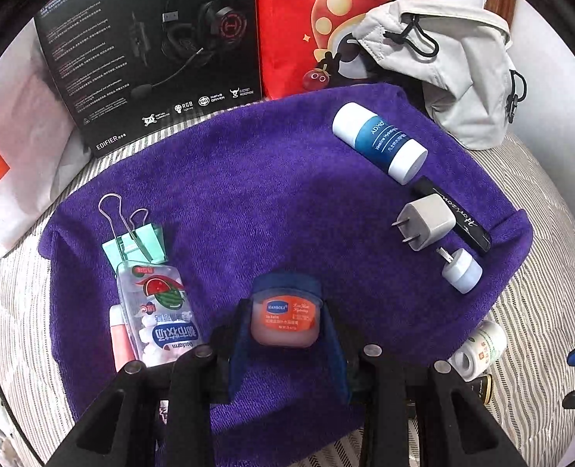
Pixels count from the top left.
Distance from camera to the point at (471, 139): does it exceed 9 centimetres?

Yes

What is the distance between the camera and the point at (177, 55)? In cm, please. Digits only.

16.2

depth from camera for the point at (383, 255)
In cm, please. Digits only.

14.2

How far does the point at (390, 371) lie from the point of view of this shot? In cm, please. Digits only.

6.3

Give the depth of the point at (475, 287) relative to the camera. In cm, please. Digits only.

11.9

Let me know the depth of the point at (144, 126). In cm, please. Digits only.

20.7

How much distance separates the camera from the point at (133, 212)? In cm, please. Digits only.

15.4

